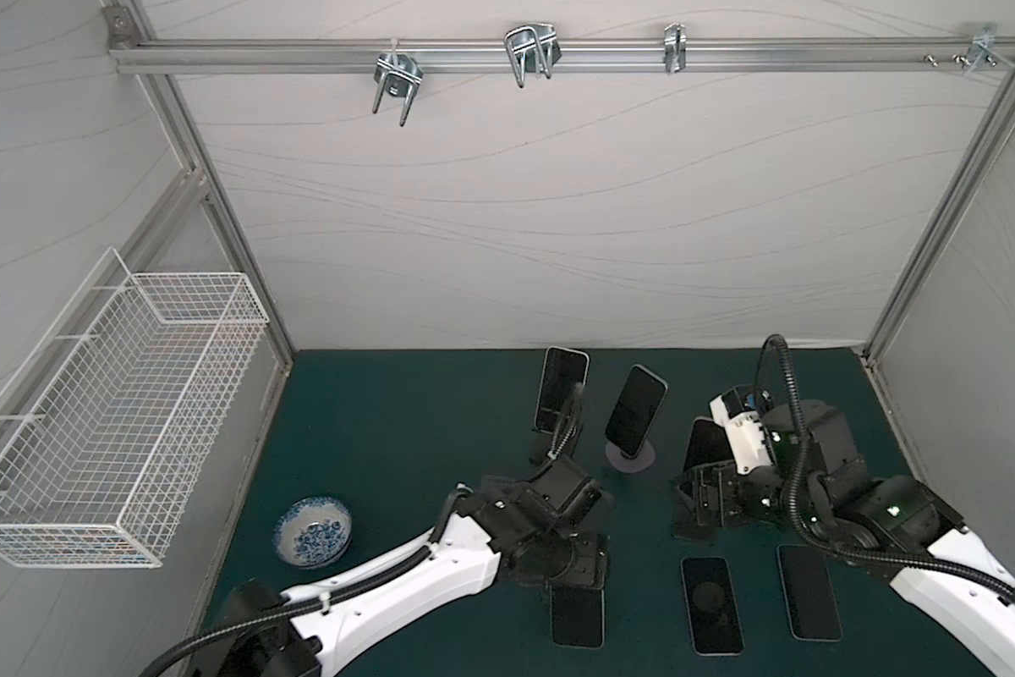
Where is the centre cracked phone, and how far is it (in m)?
(715, 620), 0.886 m
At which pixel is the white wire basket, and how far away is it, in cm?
(93, 453), 69.4 cm
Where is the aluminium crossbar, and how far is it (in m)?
(946, 54), 0.817 m
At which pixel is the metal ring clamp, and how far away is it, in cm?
(675, 57), 80.0 cm
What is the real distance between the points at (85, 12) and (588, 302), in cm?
80.2
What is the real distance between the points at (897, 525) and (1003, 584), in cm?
7.9
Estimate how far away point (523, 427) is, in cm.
106.0
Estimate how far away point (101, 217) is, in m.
0.78
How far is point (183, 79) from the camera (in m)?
0.85
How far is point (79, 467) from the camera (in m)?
0.68
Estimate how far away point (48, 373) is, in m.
0.66
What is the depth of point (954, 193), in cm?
99.8
